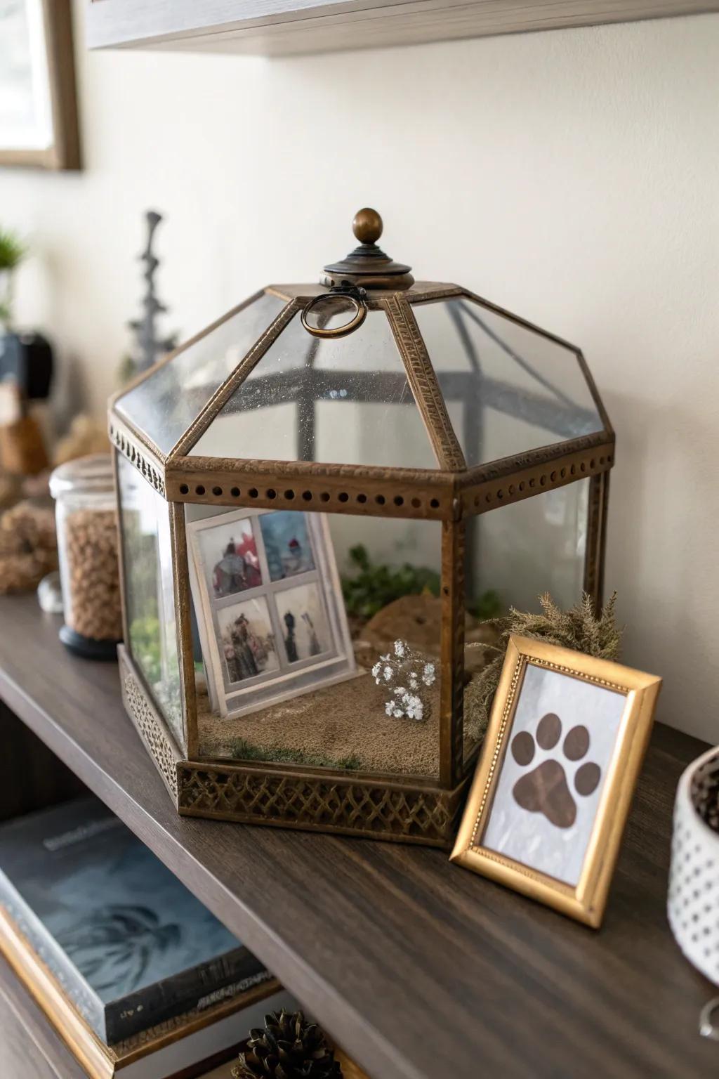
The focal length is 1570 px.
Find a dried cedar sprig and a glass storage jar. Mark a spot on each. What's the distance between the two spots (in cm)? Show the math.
Dried cedar sprig: at (551, 632), depth ≈ 86.9 cm
Glass storage jar: at (88, 556), depth ≈ 111.1 cm
Offset in the image plane ≈ 30.0 cm
Depth offset = 111.1 − 86.9 = 24.2 cm
Total distance = √(offset in the image plane² + depth offset²) = √(30.0² + 24.2²) = 38.5 cm
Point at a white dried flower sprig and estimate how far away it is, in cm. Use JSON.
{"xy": [406, 682], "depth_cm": 90.9}
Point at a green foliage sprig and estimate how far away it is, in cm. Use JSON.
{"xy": [398, 585], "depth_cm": 108.1}
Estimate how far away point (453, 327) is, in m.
0.897
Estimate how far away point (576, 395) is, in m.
0.925
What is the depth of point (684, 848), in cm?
76.8
